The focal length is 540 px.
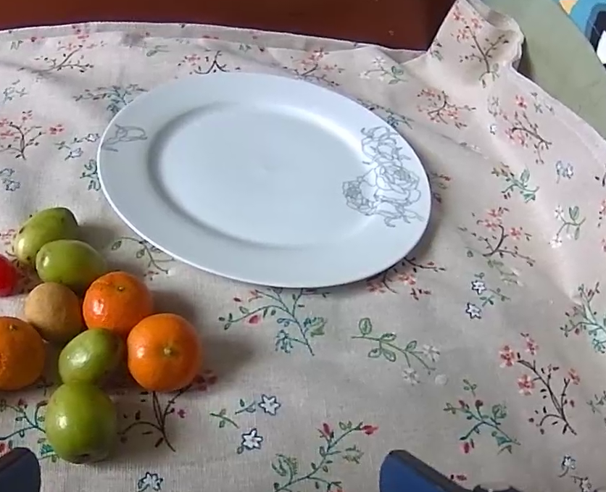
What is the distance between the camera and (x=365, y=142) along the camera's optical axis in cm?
36.9

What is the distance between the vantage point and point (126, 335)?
0.724 feet

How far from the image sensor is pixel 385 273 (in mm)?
296

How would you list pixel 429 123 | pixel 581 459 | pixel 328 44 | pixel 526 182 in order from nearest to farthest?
1. pixel 581 459
2. pixel 526 182
3. pixel 429 123
4. pixel 328 44

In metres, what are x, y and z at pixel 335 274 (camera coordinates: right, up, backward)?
(0.017, -0.014, -0.275)

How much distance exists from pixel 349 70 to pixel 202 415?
342mm

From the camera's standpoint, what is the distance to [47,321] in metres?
0.215

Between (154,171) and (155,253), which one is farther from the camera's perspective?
(154,171)

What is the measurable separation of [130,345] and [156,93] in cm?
21.1

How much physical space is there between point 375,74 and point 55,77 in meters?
0.265

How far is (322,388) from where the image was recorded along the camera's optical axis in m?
0.236

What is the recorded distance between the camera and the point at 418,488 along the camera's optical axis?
0.364ft

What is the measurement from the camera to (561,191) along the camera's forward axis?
34.6 cm

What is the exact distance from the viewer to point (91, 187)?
30.2 centimetres

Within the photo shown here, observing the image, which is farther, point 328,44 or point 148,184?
point 328,44

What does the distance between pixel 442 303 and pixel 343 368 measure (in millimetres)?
74

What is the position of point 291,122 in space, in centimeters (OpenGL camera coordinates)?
(-0.7, 8.8, -37.8)

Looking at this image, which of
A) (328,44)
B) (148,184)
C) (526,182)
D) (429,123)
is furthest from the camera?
(328,44)

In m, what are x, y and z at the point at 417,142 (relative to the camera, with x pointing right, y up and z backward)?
(0.085, 0.077, -0.390)

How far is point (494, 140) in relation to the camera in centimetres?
42.8

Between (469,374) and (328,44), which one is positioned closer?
(469,374)

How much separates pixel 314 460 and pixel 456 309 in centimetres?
12.0

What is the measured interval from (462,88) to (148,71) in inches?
10.59
